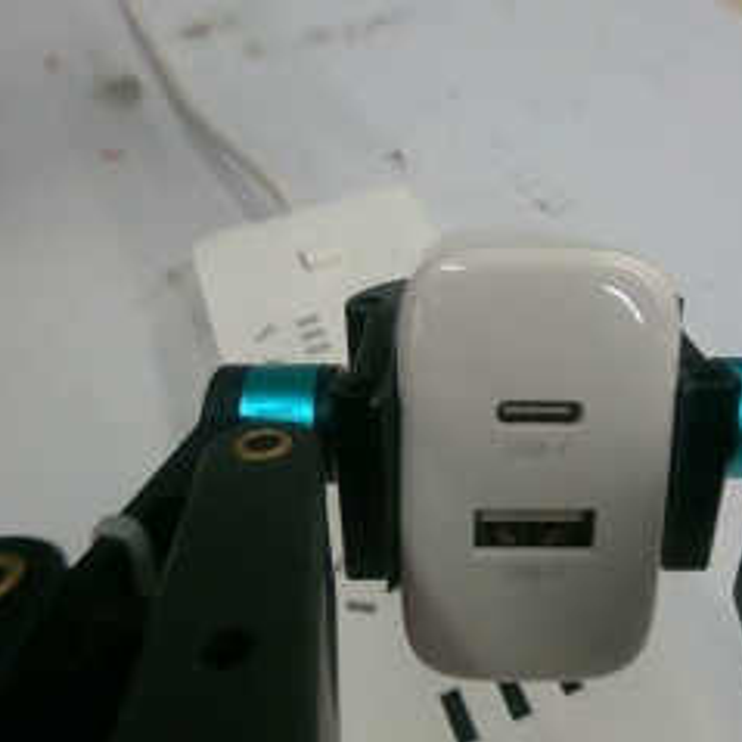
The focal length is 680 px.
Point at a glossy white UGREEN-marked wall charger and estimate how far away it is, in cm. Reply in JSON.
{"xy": [541, 318], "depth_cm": 7.8}
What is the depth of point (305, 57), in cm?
37.5
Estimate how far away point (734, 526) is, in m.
0.218
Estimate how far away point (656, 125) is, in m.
0.341
